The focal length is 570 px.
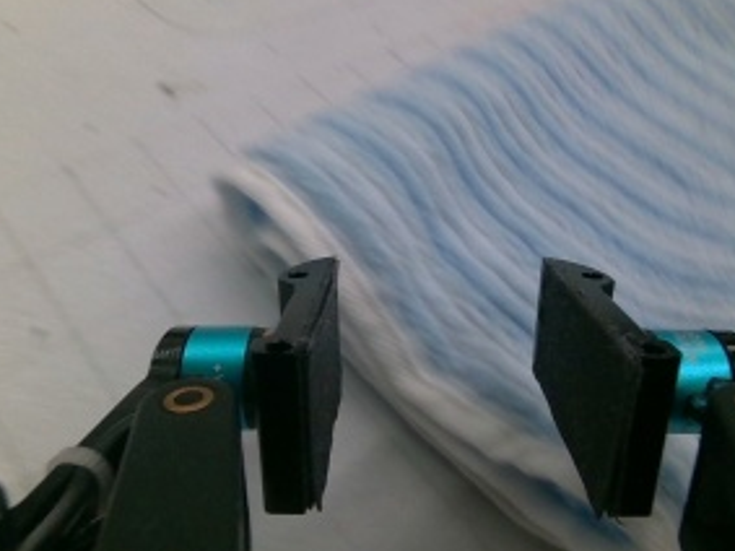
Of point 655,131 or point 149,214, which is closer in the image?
point 149,214

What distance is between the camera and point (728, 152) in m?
0.20

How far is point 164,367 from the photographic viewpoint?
0.08m

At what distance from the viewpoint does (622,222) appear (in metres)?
0.17

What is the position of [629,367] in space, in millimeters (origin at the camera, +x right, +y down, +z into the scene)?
(33, 12, 69)

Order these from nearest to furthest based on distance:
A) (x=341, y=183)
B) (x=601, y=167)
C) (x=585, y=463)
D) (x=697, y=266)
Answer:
(x=585, y=463) < (x=341, y=183) < (x=697, y=266) < (x=601, y=167)

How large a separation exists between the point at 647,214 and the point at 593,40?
0.08m

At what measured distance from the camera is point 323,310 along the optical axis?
8.1 cm

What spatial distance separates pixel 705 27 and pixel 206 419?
27.1 cm

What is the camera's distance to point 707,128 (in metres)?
0.20

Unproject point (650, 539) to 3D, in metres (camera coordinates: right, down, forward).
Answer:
(0.047, 0.043, 0.090)

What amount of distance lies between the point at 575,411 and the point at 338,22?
0.601 ft

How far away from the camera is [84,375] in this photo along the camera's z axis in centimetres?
11.8

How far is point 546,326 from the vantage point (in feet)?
0.32

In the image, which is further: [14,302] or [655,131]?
[655,131]

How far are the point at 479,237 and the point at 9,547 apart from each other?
11.8 centimetres

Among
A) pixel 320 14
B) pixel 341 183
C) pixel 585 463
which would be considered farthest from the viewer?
pixel 320 14

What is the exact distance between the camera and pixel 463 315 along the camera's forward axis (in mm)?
121

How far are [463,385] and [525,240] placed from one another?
0.205ft

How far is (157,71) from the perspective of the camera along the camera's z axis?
18.2 centimetres

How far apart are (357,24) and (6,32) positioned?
11.8 centimetres

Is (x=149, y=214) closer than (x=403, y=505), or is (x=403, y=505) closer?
(x=403, y=505)

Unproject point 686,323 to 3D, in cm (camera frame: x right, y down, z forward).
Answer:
(8.3, 1.3, 14.4)
